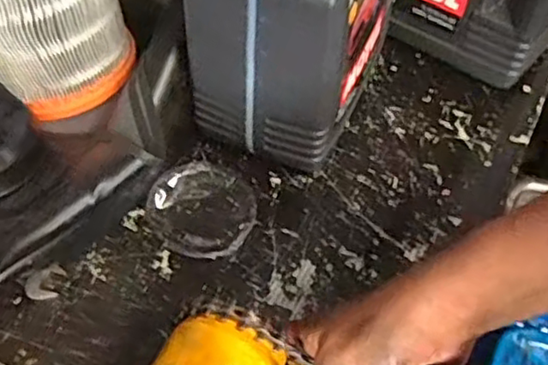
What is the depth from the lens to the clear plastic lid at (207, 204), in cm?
59.4
